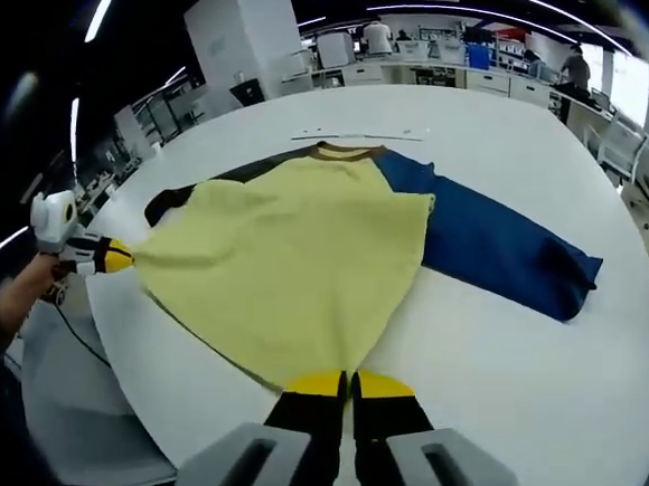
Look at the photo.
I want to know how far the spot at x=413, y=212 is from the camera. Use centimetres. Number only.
19.6
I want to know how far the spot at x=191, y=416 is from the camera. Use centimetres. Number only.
14.9
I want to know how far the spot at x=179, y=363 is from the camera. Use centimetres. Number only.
19.0
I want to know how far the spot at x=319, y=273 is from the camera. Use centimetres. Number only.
20.5
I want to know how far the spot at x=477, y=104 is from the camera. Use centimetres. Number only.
50.4
